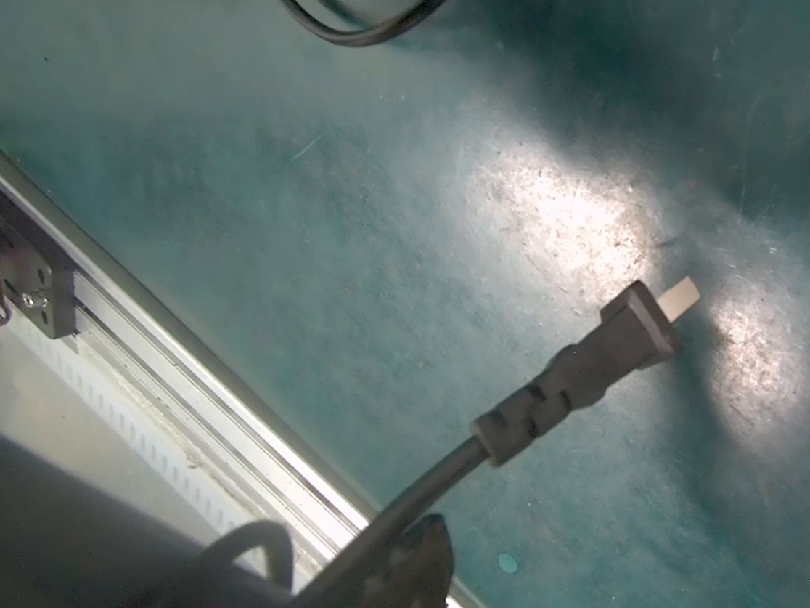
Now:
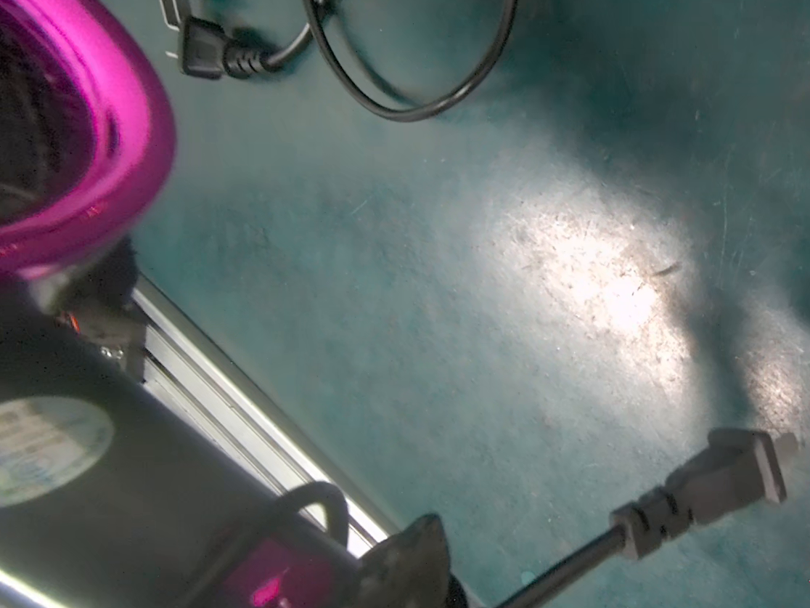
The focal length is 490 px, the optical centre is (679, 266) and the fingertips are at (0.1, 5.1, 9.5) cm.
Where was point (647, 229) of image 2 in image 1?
[648, 192]
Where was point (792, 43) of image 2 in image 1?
out of view
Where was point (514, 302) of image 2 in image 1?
[489, 269]
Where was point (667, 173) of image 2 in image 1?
[675, 125]
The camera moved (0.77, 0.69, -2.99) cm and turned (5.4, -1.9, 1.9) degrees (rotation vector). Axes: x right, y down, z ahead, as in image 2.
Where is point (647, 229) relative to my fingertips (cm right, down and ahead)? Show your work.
Same point in image 1: (648, 192)
Lens distortion: small
Corrected for the turn = (648, 192) rotated by (-5.4, 1.9, -1.9) degrees = (663, 240)
Parallax in x = 663 - 647 = 16 px
Pixels from centre = 663 - 679 = -16 px
Depth = (focal length · move right - pixels from centre · move ahead) / parallax = (490 · 0.77 - (-16) · (-2.99)) / 16 = (377.3 - 47.84) / 16 = 329.46 / 16 = 20.6 cm
Right of the camera = (x - centre x) · depth / focal length = (647 - 679) · 20.6 / 490 = -1.3 cm
Down from the camera = (y - centre y) · depth / focal length = (229 - 266) · 20.6 / 490 = -1.6 cm
Offset = (right, down, depth) - fingertips = (-1.3, -1.6, 20.6) - (0.1, 5.1, 9.5) = (-1.4, -6.7, 11.1) cm
Would the fingertips close on that exact spot? no
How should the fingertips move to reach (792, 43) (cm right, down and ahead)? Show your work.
Same point in image 1: out of view, so can't triangulate
Depth ≈ 16.9 cm
Right of the camera ≈ 3.9 cm
Down from the camera ≈ -7.1 cm
Offset = (right, down, depth) - fingertips = (3.9, -7.1, 16.9) - (0.1, 5.1, 9.5) = (3.8, -12.2, 7.4) cm
Would the fingertips close on that exact spot? no
